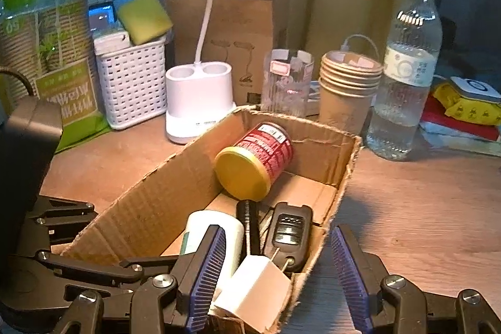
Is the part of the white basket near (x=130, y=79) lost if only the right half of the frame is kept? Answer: yes
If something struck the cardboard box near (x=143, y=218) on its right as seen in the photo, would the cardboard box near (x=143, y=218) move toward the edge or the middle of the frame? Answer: the edge
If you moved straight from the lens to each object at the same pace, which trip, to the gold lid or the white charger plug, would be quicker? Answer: the white charger plug
